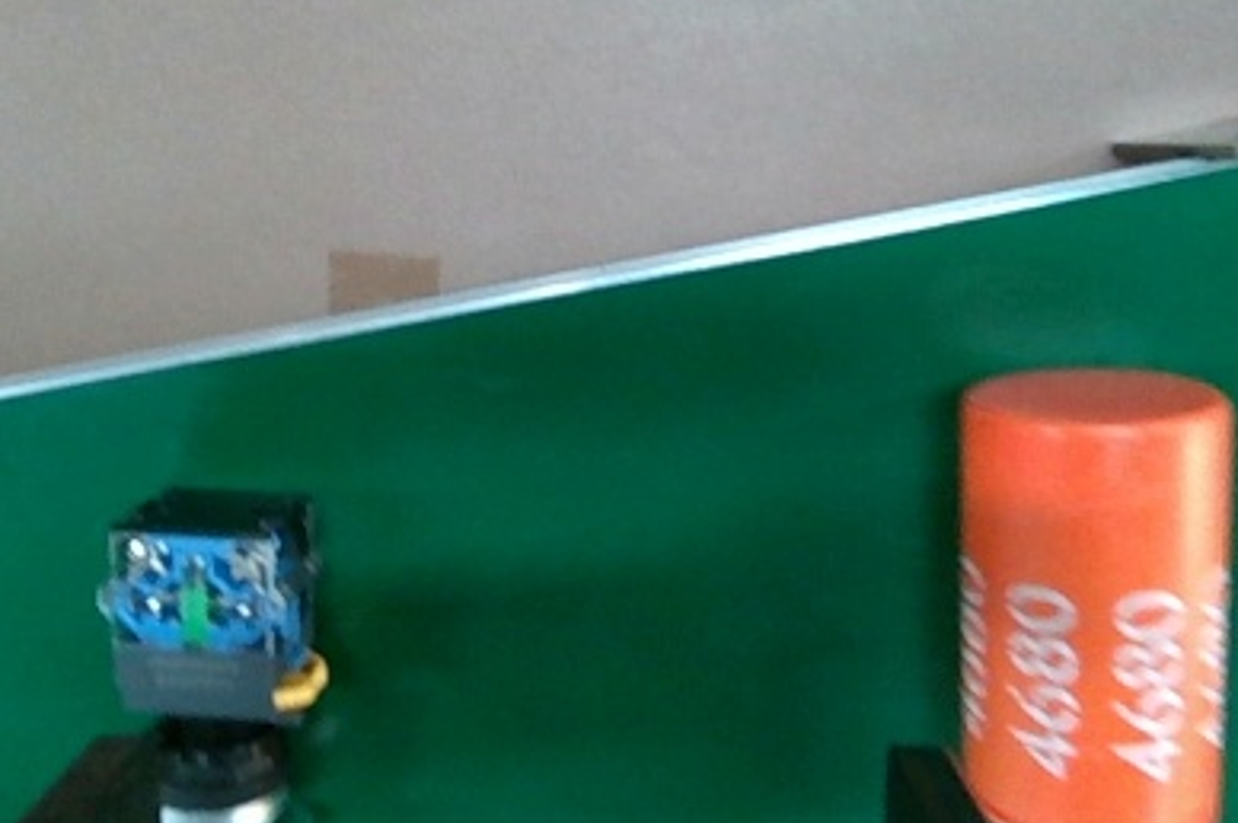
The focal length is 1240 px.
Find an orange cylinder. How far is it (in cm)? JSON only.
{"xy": [1096, 610], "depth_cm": 21.3}
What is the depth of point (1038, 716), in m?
0.22
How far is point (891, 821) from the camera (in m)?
0.14
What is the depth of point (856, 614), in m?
0.26
